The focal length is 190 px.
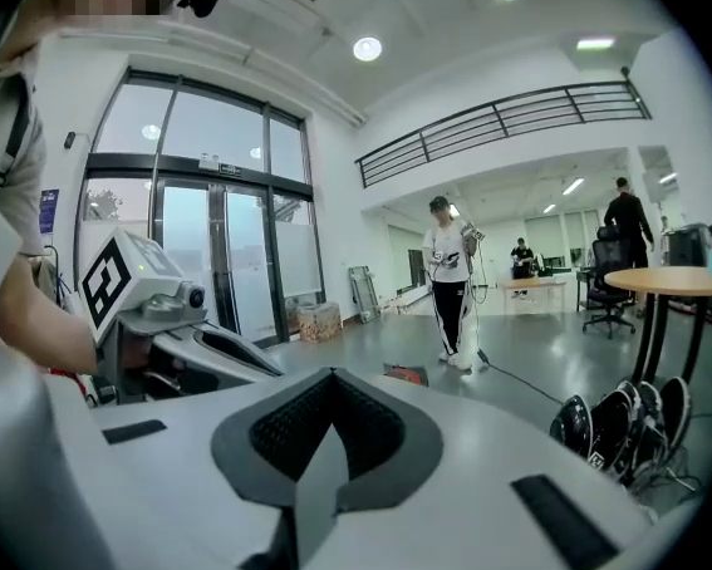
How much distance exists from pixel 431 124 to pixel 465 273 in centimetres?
341.8

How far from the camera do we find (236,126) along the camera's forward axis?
221.8 cm

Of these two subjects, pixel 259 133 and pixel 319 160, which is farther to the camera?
pixel 319 160

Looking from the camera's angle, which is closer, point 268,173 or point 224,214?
point 224,214

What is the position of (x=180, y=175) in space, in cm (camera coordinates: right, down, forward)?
(-223.8, -142.9, 162.4)

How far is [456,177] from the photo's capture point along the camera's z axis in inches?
115.79

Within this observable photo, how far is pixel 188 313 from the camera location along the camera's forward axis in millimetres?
134

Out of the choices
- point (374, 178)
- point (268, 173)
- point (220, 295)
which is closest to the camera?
point (220, 295)

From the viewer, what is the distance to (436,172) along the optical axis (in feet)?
10.275

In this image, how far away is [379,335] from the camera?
286.3cm

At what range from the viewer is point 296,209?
3.228m

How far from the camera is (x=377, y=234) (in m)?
4.692

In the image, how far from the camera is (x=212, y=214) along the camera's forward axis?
2037 millimetres

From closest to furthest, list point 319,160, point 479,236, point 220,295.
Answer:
point 479,236 → point 220,295 → point 319,160

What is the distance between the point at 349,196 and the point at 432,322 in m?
3.038

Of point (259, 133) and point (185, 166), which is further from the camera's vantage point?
point (259, 133)

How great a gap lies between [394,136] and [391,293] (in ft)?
12.434

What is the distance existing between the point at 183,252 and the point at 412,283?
643.7cm

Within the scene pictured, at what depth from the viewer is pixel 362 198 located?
13.689ft

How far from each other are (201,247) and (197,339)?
2.640 m

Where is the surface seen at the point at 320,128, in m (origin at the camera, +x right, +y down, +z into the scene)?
(-0.673, -3.347, 3.302)

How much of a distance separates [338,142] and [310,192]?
1.597m

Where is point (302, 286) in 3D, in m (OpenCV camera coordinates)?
(-0.951, 0.036, 3.260)
